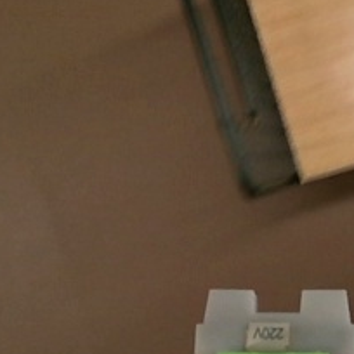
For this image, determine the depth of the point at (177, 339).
53.0cm

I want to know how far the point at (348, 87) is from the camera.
31.7cm

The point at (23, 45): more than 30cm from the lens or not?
Yes

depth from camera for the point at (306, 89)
32.5cm

